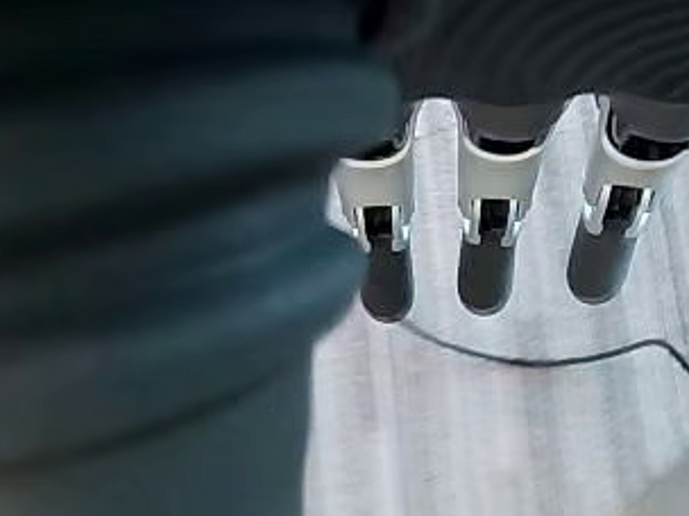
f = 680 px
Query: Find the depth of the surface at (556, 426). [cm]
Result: 56 centimetres
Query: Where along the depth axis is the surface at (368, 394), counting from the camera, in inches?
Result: 26 inches
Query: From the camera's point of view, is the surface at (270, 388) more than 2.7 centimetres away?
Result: yes
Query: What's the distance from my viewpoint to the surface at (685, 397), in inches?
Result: 20 inches
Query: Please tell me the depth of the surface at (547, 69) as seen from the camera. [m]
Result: 0.09 metres
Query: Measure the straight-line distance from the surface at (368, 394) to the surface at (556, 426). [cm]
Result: 19 centimetres
